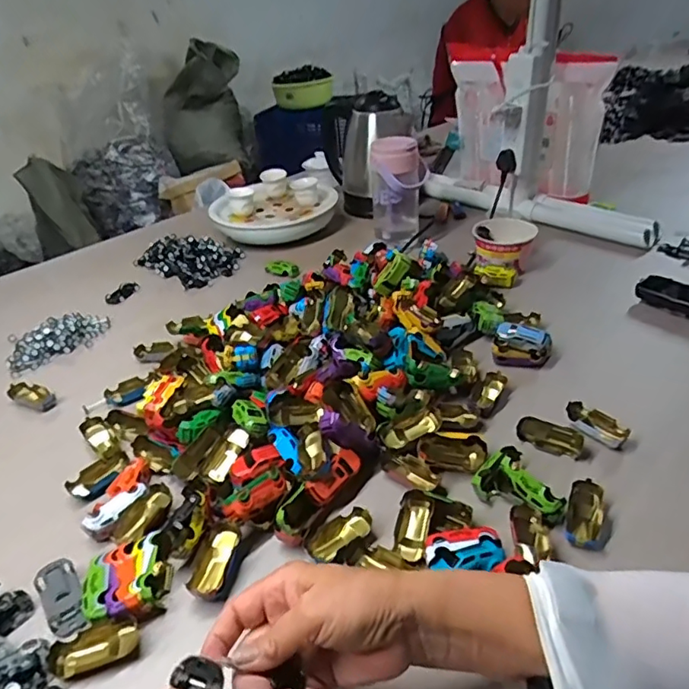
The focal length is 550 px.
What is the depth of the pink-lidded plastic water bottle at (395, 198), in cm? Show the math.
Edges: (394, 136), (402, 245)
True span ≈ 19.1 cm
Apparent span = √((402 − 394)² + (245 − 136)²) = 109 px
Distance = focal length × true span / apparent span = 550 × 19.1 / 109 = 96.4 cm
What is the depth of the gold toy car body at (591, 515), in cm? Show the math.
Edges: (588, 478), (588, 550)
True span ≈ 6.4 cm
Apparent span = 550 − 478 = 72 px
Distance = focal length × true span / apparent span = 550 × 6.4 / 72 = 48.9 cm
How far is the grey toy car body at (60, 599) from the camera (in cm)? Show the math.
Edges: (49, 563), (75, 635)
True span ≈ 6.5 cm
Apparent span = √((75 − 49)² + (635 − 563)²) = 77 px
Distance = focal length × true span / apparent span = 550 × 6.5 / 77 = 46.4 cm
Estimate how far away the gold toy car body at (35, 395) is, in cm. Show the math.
Edges: (8, 388), (56, 404)
True span ≈ 6.5 cm
Apparent span = √((56 − 8)² + (404 − 388)²) = 51 px
Distance = focal length × true span / apparent span = 550 × 6.5 / 51 = 70.1 cm
